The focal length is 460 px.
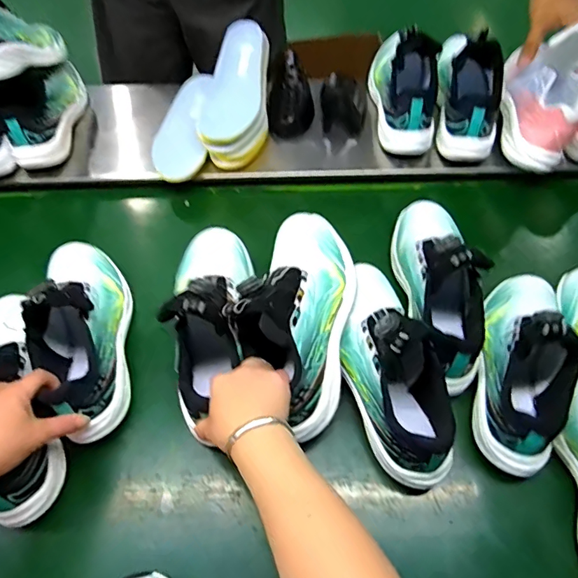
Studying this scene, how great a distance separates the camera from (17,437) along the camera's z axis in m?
0.406

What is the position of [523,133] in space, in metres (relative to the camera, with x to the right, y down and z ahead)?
(0.337, -0.223, 0.658)

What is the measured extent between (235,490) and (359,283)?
0.880ft

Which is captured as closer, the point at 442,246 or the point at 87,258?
the point at 442,246

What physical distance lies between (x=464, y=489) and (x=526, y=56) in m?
0.623

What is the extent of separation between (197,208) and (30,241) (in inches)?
11.76

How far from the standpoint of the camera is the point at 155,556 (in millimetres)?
460

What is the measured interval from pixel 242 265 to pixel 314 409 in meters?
0.189

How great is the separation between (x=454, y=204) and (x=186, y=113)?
1.644 ft

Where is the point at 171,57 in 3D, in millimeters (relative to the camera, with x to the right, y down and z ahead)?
(-241, -474, 939)

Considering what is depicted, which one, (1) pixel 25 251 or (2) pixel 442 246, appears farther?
(1) pixel 25 251

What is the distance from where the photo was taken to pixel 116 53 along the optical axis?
950 mm

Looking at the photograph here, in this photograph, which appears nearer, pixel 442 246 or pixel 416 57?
pixel 442 246

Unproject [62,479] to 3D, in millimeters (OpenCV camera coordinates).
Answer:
(-238, 200, 481)

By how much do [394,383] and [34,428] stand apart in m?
0.372

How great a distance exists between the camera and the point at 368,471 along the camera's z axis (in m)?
0.498

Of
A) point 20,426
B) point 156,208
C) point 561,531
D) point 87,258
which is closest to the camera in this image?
point 20,426

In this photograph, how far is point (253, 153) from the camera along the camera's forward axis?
0.701 metres

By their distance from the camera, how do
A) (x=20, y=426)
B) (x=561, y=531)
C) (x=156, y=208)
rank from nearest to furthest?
(x=20, y=426)
(x=561, y=531)
(x=156, y=208)

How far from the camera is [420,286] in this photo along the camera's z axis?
1.658 feet

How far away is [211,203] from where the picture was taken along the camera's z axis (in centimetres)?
72.4

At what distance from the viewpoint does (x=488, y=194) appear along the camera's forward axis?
0.808m

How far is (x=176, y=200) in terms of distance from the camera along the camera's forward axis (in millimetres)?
714
